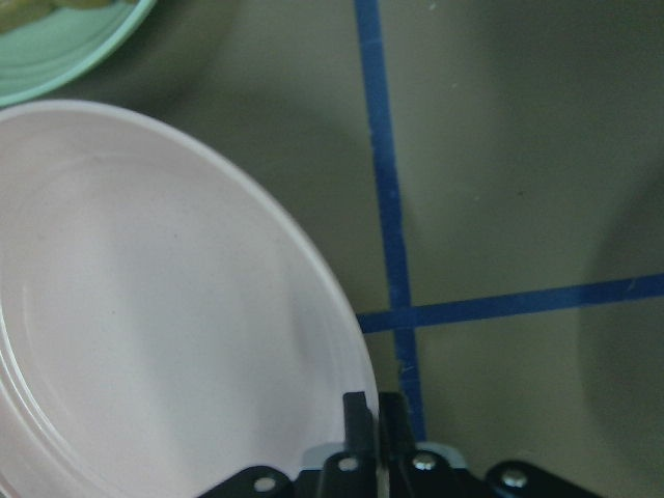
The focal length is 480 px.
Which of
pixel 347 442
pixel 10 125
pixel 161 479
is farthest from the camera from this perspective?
pixel 161 479

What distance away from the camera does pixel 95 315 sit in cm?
20.5

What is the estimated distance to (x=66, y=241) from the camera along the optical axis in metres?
0.20

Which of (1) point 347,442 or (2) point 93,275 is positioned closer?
(1) point 347,442

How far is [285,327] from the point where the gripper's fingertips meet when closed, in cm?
4.8

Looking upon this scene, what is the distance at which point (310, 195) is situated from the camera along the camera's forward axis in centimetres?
21.8

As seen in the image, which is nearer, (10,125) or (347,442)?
(347,442)

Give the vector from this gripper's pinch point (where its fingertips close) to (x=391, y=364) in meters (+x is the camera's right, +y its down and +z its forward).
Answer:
(0.014, -0.004, 0.067)

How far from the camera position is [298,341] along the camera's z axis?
0.18 m

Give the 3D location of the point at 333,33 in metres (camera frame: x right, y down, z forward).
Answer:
(0.000, -0.093, 0.205)

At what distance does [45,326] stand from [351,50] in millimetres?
178

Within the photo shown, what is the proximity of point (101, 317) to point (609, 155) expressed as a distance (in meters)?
0.23

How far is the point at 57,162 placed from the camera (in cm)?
17.3

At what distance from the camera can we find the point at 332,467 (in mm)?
113

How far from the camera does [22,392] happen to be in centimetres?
21.1

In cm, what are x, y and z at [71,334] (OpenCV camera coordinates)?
(-11.4, 3.6, 20.8)

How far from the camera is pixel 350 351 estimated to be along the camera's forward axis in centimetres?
16.6

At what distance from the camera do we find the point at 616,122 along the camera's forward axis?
0.658ft

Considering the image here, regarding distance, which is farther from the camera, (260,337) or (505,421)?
(505,421)

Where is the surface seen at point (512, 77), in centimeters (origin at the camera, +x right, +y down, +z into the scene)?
(7.4, -7.3, 20.2)

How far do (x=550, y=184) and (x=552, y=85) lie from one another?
0.134 feet

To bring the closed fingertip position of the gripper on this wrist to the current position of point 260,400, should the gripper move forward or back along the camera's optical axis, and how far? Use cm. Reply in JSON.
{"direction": "forward", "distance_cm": 3.4}

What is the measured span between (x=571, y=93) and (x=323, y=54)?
4.15 inches

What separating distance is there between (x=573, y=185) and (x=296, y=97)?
0.13 metres

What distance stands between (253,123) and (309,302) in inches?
3.56

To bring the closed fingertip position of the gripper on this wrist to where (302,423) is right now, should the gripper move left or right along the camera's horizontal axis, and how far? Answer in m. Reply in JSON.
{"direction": "left", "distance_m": 0.025}

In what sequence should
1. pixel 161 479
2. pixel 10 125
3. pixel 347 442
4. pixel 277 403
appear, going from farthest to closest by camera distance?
pixel 161 479
pixel 277 403
pixel 10 125
pixel 347 442
